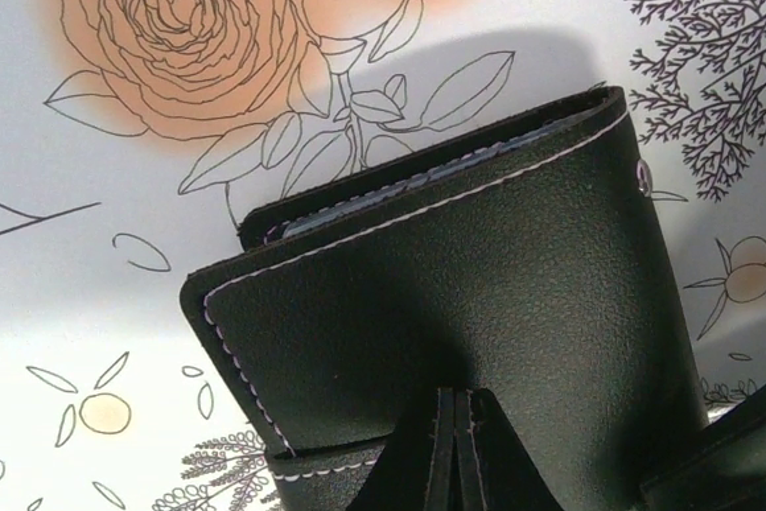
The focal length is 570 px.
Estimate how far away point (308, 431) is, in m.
0.101
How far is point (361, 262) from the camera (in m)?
0.093
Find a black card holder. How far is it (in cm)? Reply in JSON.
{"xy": [461, 270], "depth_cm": 9.5}
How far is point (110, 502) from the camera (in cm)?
11.4
